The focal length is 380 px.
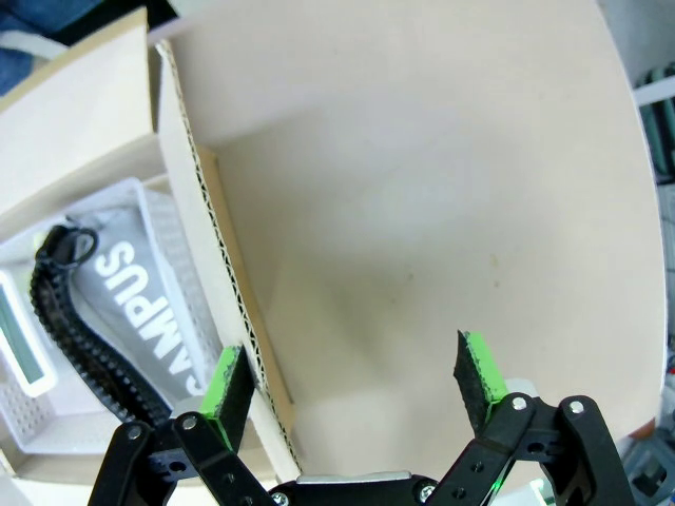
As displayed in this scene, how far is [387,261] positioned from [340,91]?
15.5cm

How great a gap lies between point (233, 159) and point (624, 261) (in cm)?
40.4

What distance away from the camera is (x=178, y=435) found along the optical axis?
92mm

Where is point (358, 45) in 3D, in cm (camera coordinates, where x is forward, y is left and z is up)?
(30.4, -1.8, 19.3)

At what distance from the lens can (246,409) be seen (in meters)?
0.13

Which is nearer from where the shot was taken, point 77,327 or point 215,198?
point 77,327

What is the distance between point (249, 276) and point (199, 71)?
198mm

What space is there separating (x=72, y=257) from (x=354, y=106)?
0.26 m

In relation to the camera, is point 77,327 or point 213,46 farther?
point 213,46

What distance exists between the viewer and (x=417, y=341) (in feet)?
1.12

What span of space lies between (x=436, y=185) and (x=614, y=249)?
0.21 m

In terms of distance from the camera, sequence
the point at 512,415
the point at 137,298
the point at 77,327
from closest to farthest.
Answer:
1. the point at 512,415
2. the point at 77,327
3. the point at 137,298

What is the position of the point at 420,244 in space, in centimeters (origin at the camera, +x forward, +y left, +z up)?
(32.8, -7.2, 1.6)

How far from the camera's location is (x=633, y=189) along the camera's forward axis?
0.31 m

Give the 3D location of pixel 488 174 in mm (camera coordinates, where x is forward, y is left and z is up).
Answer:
(317, -134, 78)

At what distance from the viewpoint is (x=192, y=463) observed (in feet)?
0.27

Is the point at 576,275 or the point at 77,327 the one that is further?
the point at 576,275

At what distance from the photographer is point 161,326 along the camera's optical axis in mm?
258

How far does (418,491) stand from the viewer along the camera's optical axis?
0.246ft

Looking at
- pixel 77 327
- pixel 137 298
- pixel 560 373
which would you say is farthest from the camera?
pixel 560 373

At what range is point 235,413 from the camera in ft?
0.39

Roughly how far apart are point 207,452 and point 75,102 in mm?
269

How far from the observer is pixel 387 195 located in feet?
1.06
